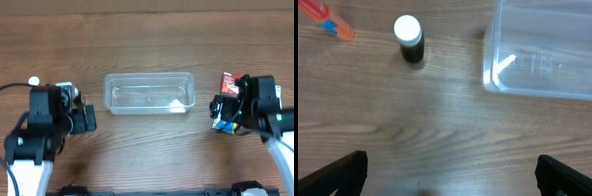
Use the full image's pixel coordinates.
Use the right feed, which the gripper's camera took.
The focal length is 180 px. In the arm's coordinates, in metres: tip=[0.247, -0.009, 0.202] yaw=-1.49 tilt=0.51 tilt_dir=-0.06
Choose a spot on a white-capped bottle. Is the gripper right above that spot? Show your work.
White-capped bottle: at (409, 40)
Spot straight below the gripper: (440, 124)
Error right in the picture: about -0.039 m
Error up in the picture: about 0.102 m
Picture right, in the arm's axes = (cos(yaw), sin(yaw)) = (cos(-1.49), sin(-1.49)) = (0.081, -0.997)
Picture up, in the arm's axes = (-sin(yaw), cos(yaw)) = (0.997, 0.081)
Move = error right * picture right + error up * picture up = -0.039 * (0.081, -0.997) + 0.102 * (0.997, 0.081) = (0.099, 0.047) m
New position = tip + move = (0.247, -0.009) + (0.099, 0.047) = (0.346, 0.038) m
Length of the move = sqrt(0.099^2 + 0.047^2) = 0.110 m
Lined up (within 0.02 m)? 0.110 >= 0.02, so no
